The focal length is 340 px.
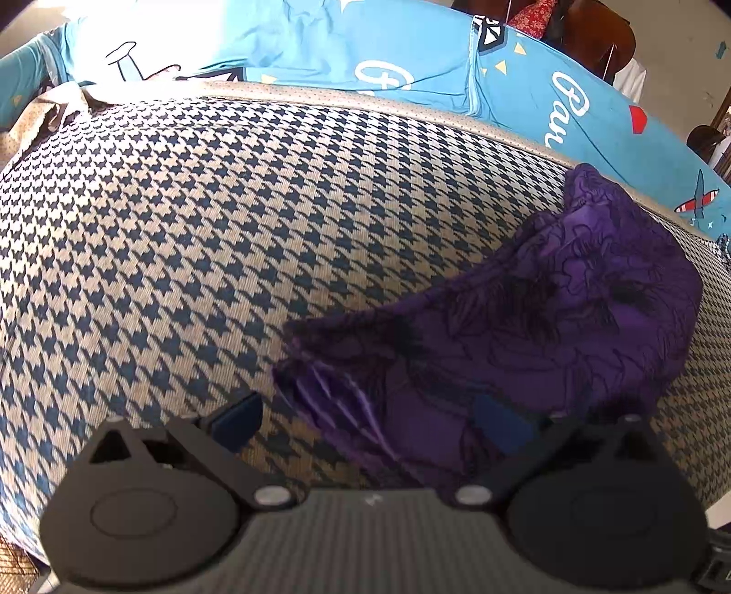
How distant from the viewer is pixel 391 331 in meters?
0.195

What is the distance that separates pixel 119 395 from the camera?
148 millimetres

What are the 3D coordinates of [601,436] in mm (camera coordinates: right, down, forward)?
(63, 33, 74)

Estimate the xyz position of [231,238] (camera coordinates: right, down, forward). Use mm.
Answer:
(-104, -56, 231)

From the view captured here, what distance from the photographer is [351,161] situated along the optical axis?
30.7 cm

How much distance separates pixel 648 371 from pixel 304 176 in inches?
12.98

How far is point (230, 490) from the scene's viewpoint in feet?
0.203

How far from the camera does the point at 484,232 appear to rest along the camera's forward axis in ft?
0.959

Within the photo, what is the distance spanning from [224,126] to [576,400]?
1.346 feet

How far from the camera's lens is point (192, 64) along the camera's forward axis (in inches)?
12.73

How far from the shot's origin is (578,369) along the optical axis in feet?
0.637

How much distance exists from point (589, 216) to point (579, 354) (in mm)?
144

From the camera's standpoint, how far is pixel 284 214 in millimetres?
255

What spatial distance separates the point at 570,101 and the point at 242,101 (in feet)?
1.577

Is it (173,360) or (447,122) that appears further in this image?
(447,122)

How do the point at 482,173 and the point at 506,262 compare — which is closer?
the point at 506,262

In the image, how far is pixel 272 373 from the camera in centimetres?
17.0

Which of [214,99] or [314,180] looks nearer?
[314,180]

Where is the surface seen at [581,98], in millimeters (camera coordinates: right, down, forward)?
(331, -343, 382)

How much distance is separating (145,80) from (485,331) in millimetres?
553

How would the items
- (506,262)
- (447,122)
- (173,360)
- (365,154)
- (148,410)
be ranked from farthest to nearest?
(447,122)
(365,154)
(506,262)
(173,360)
(148,410)

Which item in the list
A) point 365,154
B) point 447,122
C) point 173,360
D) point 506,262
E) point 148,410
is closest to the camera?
point 148,410

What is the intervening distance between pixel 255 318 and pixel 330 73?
14.26 inches
